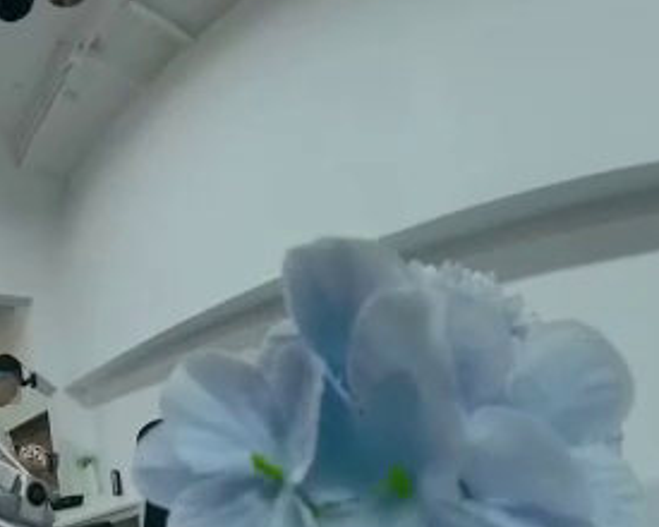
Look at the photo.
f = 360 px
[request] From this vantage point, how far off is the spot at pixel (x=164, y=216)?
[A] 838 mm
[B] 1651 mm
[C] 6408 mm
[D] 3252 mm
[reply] [B]
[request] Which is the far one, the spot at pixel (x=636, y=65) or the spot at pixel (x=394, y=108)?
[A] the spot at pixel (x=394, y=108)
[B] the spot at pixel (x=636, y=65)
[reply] [A]
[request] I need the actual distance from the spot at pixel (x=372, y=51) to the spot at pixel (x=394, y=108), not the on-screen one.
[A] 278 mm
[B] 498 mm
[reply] [A]
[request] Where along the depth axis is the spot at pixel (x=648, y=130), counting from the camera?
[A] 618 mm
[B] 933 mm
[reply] [A]
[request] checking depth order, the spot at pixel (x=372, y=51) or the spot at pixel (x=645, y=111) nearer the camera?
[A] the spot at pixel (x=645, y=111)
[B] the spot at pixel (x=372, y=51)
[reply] [A]
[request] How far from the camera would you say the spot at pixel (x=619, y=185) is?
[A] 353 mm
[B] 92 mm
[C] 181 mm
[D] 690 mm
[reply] [D]
